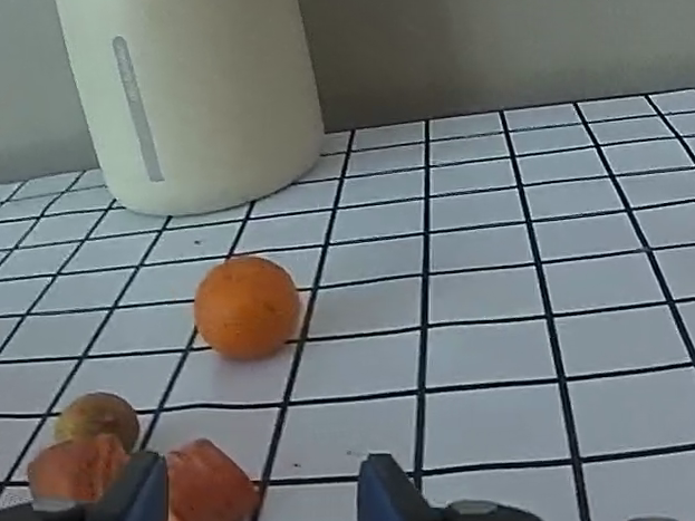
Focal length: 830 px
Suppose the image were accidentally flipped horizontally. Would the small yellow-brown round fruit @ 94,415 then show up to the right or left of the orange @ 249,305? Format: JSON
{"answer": "right"}
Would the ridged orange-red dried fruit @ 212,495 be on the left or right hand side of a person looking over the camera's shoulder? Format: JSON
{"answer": "left"}
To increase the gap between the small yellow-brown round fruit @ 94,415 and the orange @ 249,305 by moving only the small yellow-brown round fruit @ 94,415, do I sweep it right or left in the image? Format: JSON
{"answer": "left"}
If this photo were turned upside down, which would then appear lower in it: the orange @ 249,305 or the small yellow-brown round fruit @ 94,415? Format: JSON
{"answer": "the orange"}
